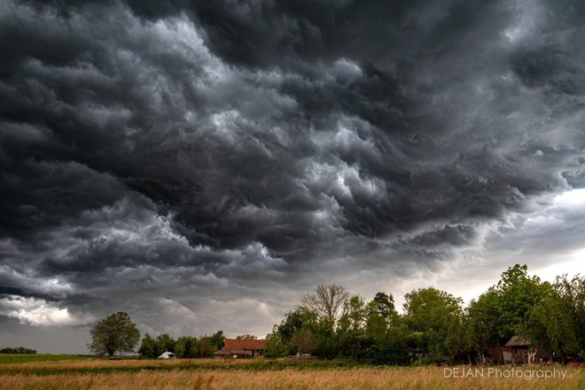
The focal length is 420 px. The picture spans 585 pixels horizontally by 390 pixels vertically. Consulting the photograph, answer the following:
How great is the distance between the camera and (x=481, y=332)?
51.6 metres

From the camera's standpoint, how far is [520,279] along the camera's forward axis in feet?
184

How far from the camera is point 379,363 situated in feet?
196

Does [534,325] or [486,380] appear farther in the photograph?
[534,325]

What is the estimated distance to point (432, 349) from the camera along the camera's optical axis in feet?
197

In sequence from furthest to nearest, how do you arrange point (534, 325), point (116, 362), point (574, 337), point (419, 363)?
point (116, 362) > point (419, 363) > point (534, 325) > point (574, 337)

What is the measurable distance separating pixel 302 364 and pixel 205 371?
31.9m

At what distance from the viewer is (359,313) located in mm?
76562

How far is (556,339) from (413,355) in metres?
31.3

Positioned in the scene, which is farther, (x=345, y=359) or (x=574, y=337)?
(x=345, y=359)

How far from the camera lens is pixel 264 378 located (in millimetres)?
14469

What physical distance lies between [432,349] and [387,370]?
44.2m

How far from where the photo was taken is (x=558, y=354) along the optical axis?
1610 inches

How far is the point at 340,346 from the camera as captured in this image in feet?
220

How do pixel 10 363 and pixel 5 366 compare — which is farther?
pixel 10 363

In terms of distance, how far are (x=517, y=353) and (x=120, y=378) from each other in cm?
5837

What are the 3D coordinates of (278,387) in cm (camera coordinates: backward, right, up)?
(-1280, -42, -594)

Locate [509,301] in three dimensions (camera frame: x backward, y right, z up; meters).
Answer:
(-53.47, 27.90, -13.75)

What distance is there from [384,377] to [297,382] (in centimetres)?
387

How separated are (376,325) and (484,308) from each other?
63.6ft

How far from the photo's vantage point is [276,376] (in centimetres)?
1568

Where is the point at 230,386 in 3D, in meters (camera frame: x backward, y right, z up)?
(-12.27, -1.82, -5.67)

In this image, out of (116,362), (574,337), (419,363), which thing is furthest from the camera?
(116,362)
